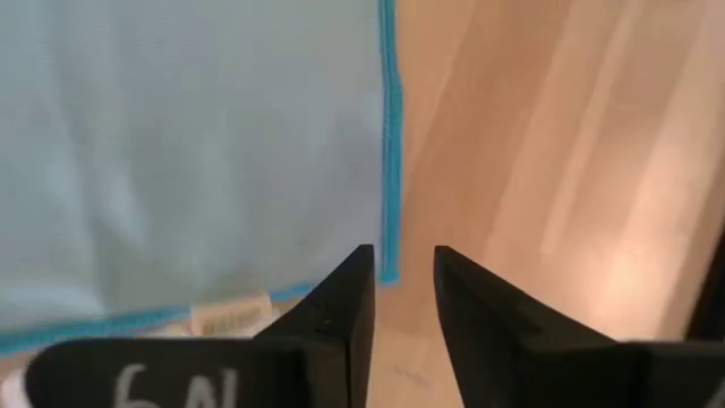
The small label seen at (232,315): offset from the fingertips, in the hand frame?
55 mm to the left / 24 mm down / 8 mm forward

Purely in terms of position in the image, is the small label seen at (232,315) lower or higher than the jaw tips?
lower

